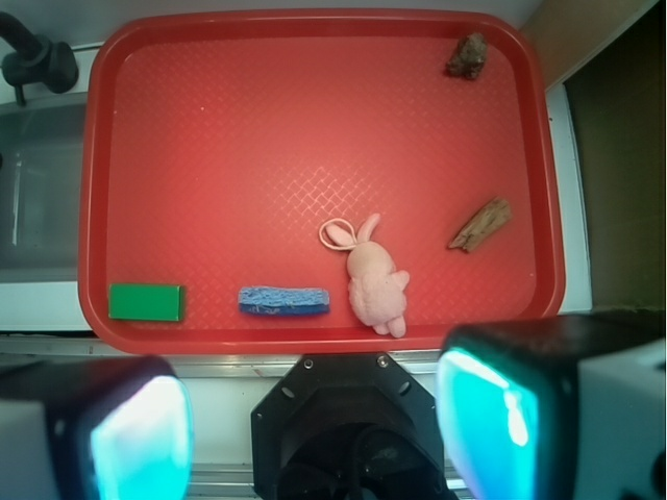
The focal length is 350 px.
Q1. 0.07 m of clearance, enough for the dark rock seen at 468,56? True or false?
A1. True

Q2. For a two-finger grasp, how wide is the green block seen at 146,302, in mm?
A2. Approx. 31 mm

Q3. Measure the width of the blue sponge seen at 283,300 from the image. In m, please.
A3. Approx. 0.023 m

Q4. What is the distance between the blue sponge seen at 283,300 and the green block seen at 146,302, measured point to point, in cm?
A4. Approx. 12.0 cm

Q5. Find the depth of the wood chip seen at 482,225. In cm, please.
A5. Approx. 30.2 cm

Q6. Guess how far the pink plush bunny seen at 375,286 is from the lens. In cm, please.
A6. Approx. 27.9 cm

